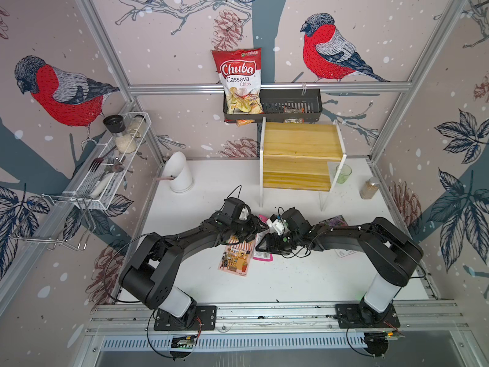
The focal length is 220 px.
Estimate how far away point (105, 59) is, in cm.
83.5
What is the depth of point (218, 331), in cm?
72.7
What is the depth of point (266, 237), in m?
0.803
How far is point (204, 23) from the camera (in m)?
0.795
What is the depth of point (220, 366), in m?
0.670
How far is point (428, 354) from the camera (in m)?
0.692
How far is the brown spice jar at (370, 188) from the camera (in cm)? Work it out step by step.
True span ≈ 11.8 cm
Opposite edges: (361, 197), (379, 180)
Span in the image = sqrt((379 - 361)^2 + (197 - 180)^2) = 25 px
Depth = focal length * true span / span in the image = 220 * 11.8 / 25 = 103.8 cm
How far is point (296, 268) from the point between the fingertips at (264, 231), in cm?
18.7
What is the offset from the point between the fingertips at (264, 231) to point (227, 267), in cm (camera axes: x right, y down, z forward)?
-14.4, 13.7, -1.8
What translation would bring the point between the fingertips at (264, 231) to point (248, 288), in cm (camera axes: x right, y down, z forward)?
-6.4, 20.2, -4.8
